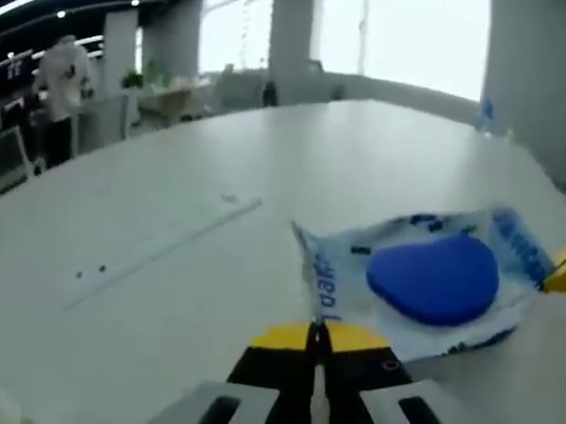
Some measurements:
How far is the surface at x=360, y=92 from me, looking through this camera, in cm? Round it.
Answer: 217 centimeters
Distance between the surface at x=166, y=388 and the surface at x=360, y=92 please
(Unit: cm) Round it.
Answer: 252 centimeters
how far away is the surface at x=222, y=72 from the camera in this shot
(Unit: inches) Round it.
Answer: 83 inches
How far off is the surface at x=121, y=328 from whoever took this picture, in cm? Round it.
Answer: 17 centimeters
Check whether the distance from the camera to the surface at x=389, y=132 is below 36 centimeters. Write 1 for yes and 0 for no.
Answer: 0
